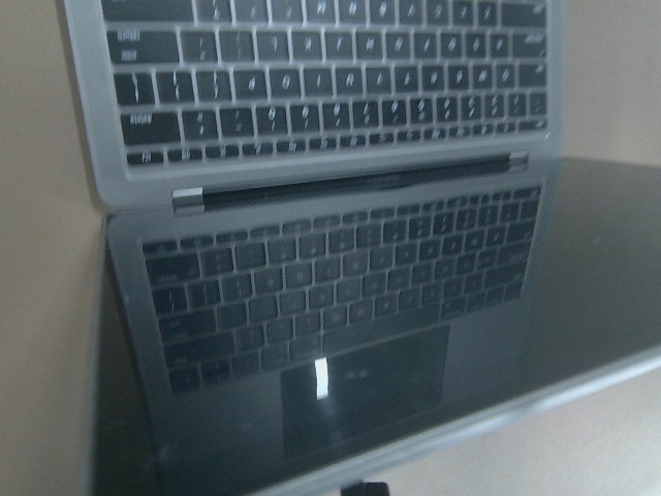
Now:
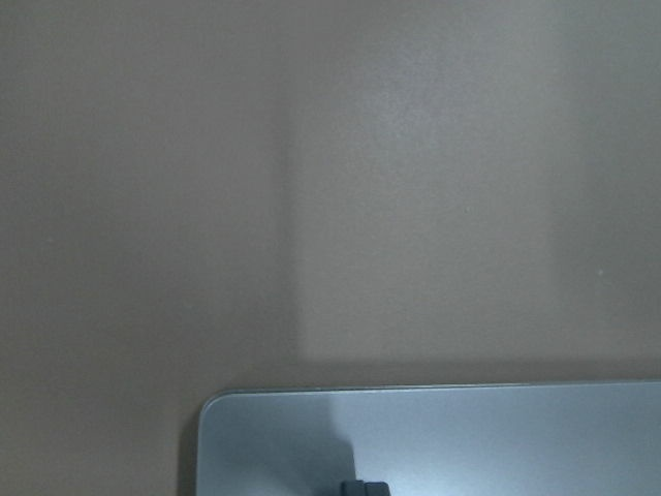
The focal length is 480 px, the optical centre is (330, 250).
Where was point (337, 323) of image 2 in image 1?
out of view
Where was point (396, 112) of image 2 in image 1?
out of view
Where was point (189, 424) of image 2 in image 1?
out of view
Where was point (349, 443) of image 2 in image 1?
out of view
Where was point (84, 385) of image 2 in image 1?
out of view
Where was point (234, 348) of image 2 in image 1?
out of view
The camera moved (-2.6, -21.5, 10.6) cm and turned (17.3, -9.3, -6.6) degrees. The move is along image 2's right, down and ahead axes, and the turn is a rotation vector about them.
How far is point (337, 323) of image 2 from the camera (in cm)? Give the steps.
In image 1: out of view, so can't triangulate
Estimated depth: about 18.4 cm
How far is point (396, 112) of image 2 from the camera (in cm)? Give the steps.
In image 1: out of view, so can't triangulate
Estimated depth: about 20.0 cm
